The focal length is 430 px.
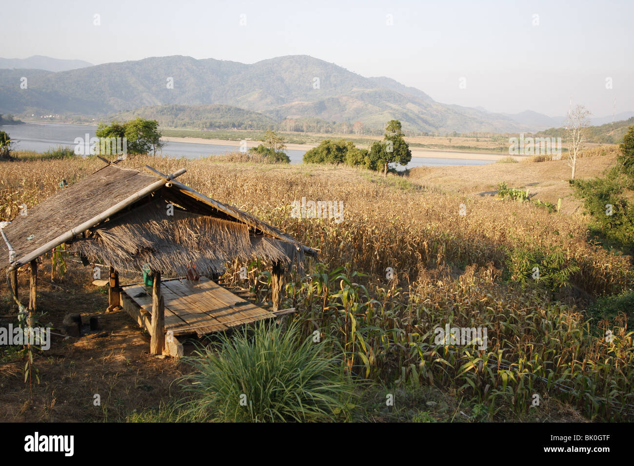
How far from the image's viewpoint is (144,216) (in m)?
4.89

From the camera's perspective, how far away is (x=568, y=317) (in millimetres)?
6934

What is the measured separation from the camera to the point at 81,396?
4.32m

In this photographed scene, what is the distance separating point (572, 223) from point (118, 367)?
1583 centimetres

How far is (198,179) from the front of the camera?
1566 cm

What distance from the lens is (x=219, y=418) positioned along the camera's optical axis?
3.77 metres

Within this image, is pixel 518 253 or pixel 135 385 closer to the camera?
pixel 135 385

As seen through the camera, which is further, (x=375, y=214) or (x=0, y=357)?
(x=375, y=214)

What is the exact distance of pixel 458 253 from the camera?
11086 millimetres

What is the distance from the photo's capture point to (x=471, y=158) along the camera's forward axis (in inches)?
2928

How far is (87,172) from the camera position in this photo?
16.7 m

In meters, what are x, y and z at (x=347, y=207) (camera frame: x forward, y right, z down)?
(12.41, 0.89, -0.74)

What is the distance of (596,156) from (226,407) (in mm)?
38182

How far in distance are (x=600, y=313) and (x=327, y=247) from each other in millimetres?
6126

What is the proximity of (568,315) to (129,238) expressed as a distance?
7056mm

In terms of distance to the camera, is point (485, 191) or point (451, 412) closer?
point (451, 412)

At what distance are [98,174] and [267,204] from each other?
175 inches

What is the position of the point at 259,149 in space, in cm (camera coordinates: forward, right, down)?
(3394, -454, -653)

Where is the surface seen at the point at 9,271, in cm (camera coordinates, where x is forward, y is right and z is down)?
(402, -287, 36)

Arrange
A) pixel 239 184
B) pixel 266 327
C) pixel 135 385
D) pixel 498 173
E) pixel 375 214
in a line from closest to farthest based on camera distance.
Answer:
pixel 135 385, pixel 266 327, pixel 375 214, pixel 239 184, pixel 498 173

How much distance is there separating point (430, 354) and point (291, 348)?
2.39 meters

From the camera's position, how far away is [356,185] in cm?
1888

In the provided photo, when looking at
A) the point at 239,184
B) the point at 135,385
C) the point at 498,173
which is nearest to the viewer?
the point at 135,385
